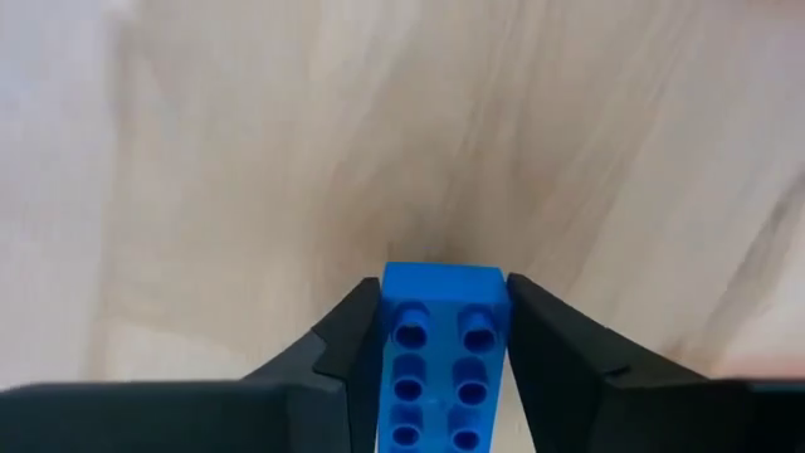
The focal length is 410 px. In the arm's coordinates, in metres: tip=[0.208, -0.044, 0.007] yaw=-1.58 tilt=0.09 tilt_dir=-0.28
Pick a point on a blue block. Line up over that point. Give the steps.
Blue block: pixel (440, 357)
Where the gripper would land: (443, 301)
Gap right in the image ≈ -0.003 m
Gap up in the image ≈ -0.008 m
Image right, in the arm's axes = (cos(yaw), sin(yaw)) = (cos(-1.58), sin(-1.58)) = (-0.009, -1.000)
Image up, in the arm's axes = (-sin(yaw), cos(yaw)) = (1.000, -0.009)
Move = gap right * image right + gap up * image up = -0.003 * (-0.009, -1.000) + (-0.008) * (1.000, -0.009) = (-0.008, 0.003) m
New position = tip + move = (0.208, -0.044) + (-0.008, 0.003) = (0.200, -0.041) m
Length of the move = sqrt((-0.008)^2 + 0.003^2) = 0.009 m
Already lined up (within 0.02 m)? 0.009 < 0.02, so yes
